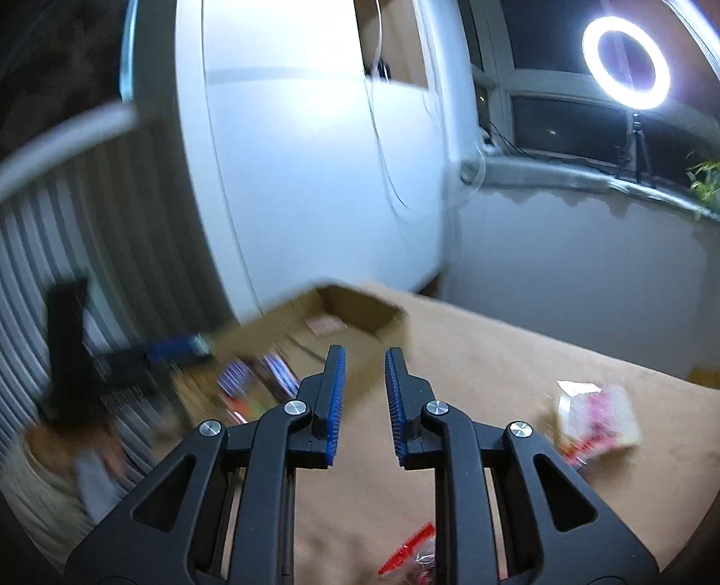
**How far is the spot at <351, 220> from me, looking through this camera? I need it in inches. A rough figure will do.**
20 inches.

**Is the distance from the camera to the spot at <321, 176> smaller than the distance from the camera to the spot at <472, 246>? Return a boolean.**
True

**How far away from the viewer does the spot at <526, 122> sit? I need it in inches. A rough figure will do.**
42 inches.

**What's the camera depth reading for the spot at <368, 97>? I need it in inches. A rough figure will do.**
18 inches.

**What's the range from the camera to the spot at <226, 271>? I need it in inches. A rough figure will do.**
13 inches.

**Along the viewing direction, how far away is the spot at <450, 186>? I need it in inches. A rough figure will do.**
29 inches.

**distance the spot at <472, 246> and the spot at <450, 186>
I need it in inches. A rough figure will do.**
7 inches.

